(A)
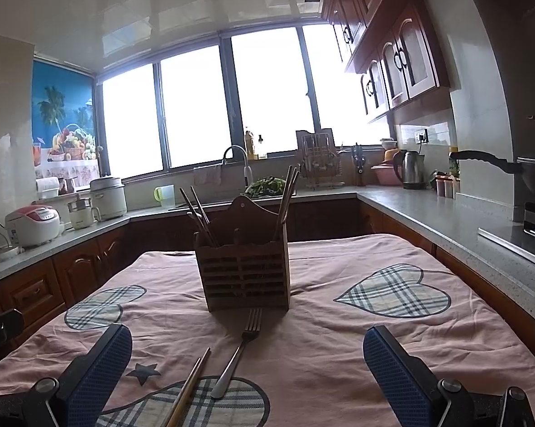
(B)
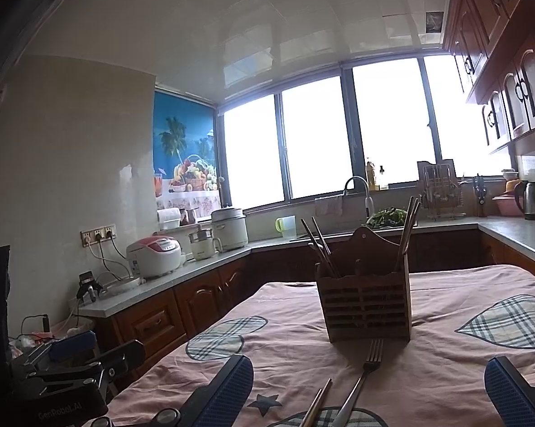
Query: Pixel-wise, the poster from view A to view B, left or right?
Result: right
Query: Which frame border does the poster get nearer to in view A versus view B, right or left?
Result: left
